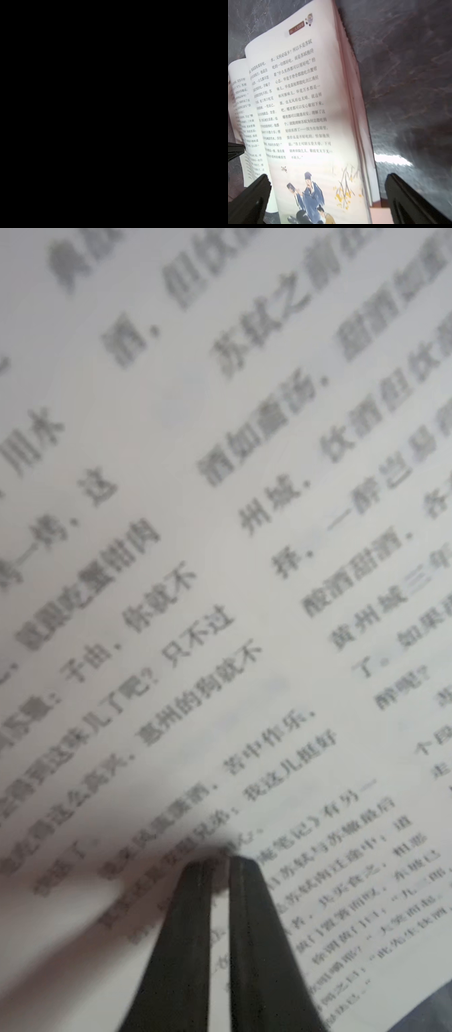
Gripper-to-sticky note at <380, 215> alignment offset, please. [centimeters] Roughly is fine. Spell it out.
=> Right by six centimetres, down by seven centimetres
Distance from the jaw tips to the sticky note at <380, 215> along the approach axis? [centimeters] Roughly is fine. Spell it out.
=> One centimetre
